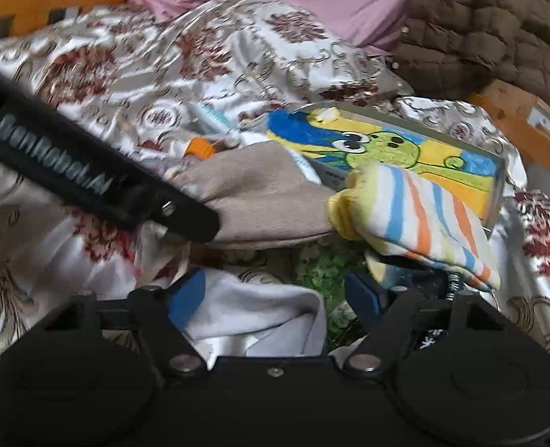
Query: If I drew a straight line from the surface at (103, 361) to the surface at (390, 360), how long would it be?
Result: The distance separating the surface at (103, 361) and the surface at (390, 360) is roughly 6.2 centimetres.
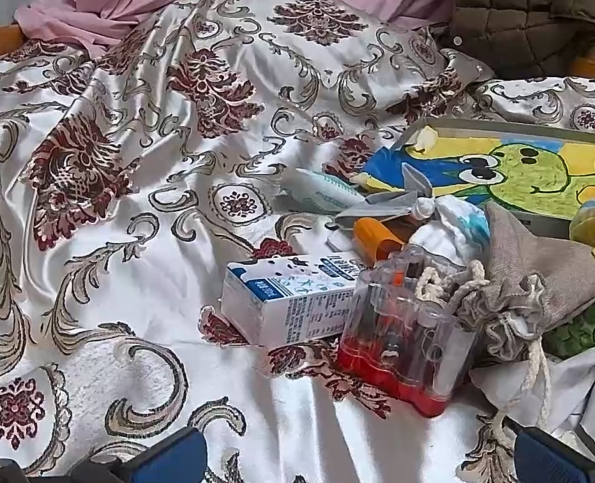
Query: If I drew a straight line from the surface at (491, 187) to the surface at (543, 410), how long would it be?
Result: The distance separating the surface at (491, 187) and the surface at (543, 410) is roughly 35.0 centimetres.
